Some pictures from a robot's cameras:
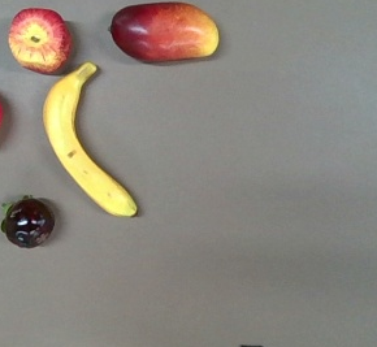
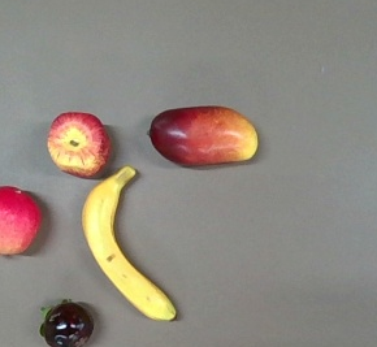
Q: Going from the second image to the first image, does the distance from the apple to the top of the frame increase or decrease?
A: decrease
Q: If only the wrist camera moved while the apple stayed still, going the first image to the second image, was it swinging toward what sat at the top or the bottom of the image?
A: the top
